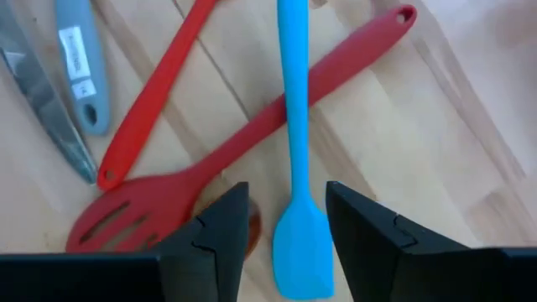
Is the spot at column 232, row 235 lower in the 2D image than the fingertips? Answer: Yes.
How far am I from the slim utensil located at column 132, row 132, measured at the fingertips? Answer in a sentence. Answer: The gap between the jaw tips and the slim utensil located at column 132, row 132 is about 111 millimetres.
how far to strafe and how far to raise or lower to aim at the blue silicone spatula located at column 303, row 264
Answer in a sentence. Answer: The gripper is lined up with the blue silicone spatula located at column 303, row 264 once it moves 13 millimetres right and 75 millimetres down.
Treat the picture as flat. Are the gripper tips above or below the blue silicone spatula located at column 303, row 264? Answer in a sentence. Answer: In the picture, the gripper tips are above the blue silicone spatula located at column 303, row 264.
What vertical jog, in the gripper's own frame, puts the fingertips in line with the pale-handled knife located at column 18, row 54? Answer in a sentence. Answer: In the wrist view, the vertical jog that puts the tool tip in line with the pale-handled knife located at column 18, row 54 is 52 millimetres up.
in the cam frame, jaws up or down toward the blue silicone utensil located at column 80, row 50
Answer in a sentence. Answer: Going by the hand-eye camera, the hand must shift toward the blue silicone utensil located at column 80, row 50 up.
